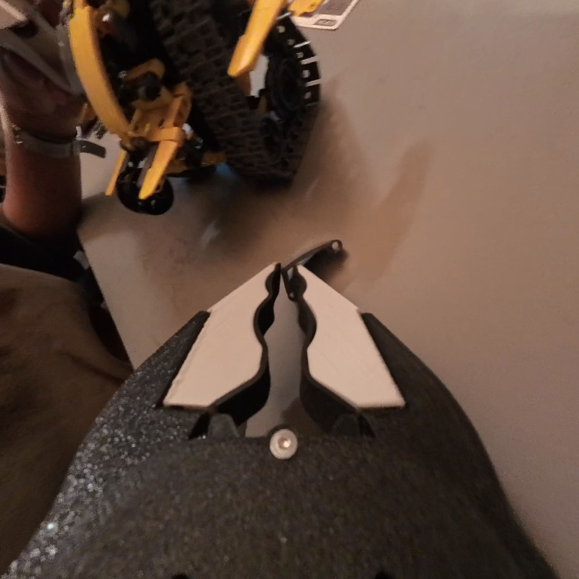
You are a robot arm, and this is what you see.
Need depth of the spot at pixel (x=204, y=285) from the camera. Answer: 20.5 cm
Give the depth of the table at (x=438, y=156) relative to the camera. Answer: 14.2 cm
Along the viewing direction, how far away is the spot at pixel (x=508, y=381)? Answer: 10.3 cm
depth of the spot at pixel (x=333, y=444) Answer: 5.2 cm
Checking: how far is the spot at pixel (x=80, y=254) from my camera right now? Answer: 39.5 cm
